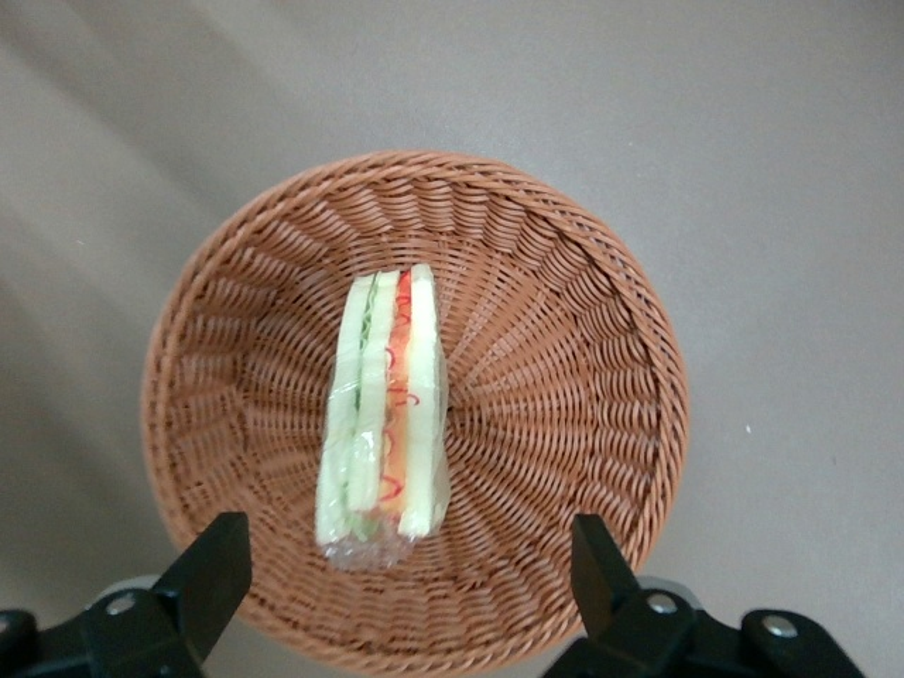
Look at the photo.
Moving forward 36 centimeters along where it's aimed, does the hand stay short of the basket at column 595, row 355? No
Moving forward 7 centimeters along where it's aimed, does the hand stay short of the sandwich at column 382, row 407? Yes
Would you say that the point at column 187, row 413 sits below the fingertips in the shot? No
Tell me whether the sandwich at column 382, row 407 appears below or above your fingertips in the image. Above
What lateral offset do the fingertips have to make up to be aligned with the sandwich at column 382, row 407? Left by 2.1 centimeters
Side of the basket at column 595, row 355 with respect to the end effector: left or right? Right
